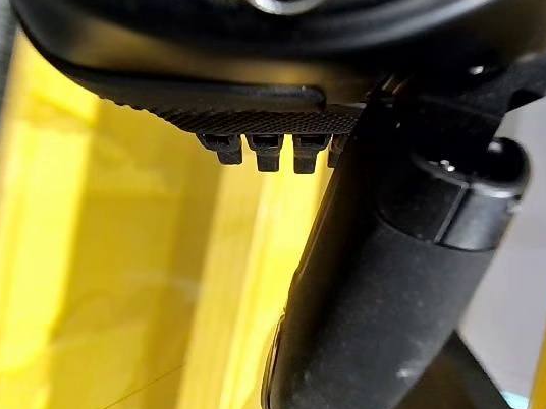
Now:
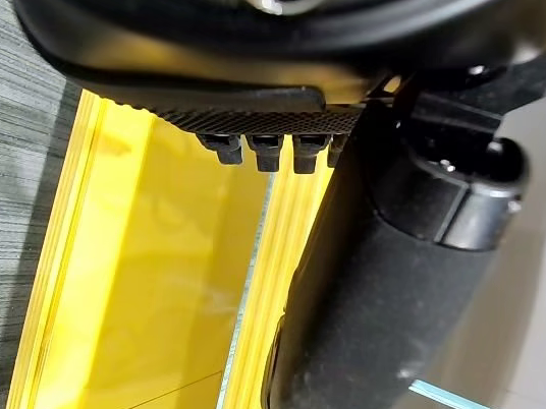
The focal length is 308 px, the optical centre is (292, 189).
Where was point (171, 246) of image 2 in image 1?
[128, 249]
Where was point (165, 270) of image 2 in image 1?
[124, 273]
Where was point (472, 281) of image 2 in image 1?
on the gripper
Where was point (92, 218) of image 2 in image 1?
[34, 233]
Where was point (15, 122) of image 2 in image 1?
out of view
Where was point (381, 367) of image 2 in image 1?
on the gripper
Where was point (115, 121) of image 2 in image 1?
[48, 127]
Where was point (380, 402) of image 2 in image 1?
on the gripper
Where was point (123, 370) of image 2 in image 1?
[90, 375]
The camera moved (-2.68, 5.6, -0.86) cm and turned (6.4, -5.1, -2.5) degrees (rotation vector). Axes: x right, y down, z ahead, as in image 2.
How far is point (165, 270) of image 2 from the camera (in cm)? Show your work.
In image 1: (124, 273)
Lens distortion: small
Corrected for the turn = (124, 273) rotated by (-6.4, 5.1, 2.5) degrees = (149, 300)
Shift in y = 300 - 270 = 30 px
Pixels from centre = 300 - 189 = 111 px
Depth = (focal length * move down - pixels from centre * move ahead) / shift = (308 * 5.6 - 111 * (-0.86)) / 30 = (1724.8 - (-95.46)) / 30 = 1820.26 / 30 = 60.7 cm
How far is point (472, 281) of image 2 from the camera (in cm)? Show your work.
In image 1: it moves with the camera, so can't triangulate
Estimated depth ~ 6.9 cm
